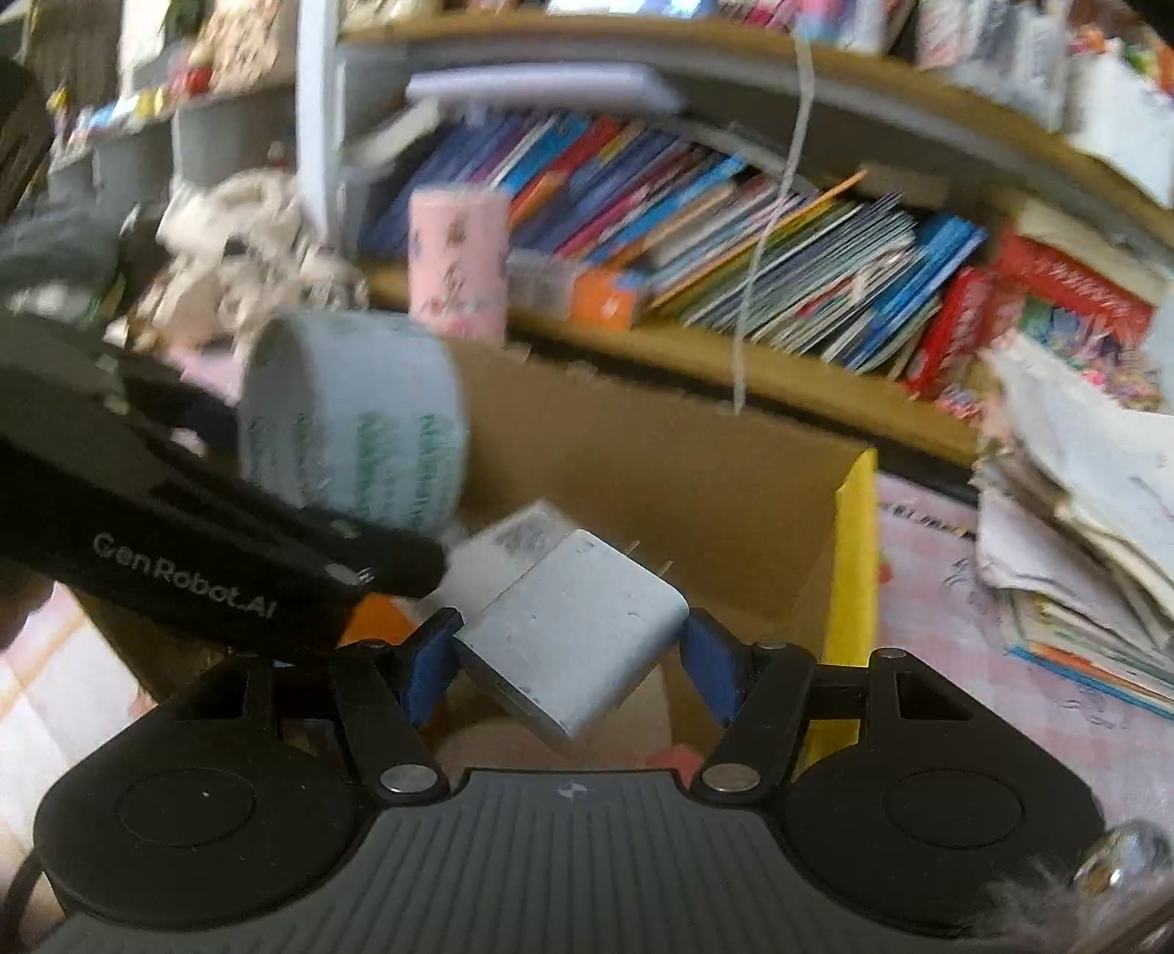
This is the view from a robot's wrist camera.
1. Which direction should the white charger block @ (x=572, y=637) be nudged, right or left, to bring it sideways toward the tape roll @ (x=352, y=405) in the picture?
left
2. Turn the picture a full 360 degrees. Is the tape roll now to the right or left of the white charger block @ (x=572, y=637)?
left
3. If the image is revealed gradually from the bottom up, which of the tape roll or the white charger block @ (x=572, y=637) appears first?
the white charger block
